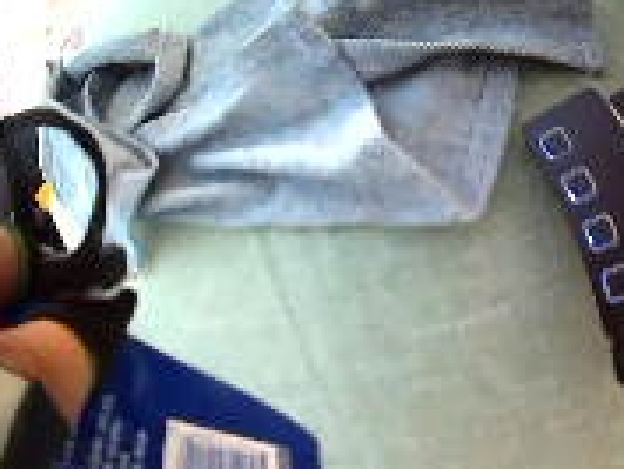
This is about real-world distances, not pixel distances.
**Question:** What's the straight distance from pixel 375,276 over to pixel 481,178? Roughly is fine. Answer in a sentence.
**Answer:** The distance of pixel 375,276 from pixel 481,178 is about 65 mm.

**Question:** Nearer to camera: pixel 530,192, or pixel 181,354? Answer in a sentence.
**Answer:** For pixel 530,192 versus pixel 181,354, closer to the camera is pixel 530,192.

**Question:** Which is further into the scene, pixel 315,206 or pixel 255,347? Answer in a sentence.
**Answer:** Depth comparison of pixel 315,206 and pixel 255,347: the farther is pixel 255,347.

